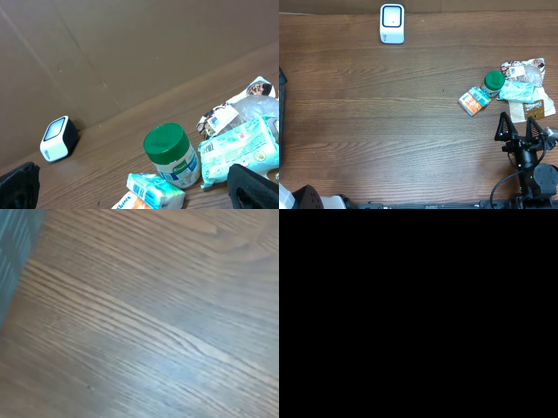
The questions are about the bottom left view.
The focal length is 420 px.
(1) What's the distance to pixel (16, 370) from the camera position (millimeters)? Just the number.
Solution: 434
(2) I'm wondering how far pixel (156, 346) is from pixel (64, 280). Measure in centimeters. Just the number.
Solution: 12.1
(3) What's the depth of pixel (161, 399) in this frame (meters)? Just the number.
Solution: 0.448
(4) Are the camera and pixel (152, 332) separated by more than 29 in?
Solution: No
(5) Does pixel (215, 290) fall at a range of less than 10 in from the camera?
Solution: No
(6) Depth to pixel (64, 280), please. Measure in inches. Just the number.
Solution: 17.7
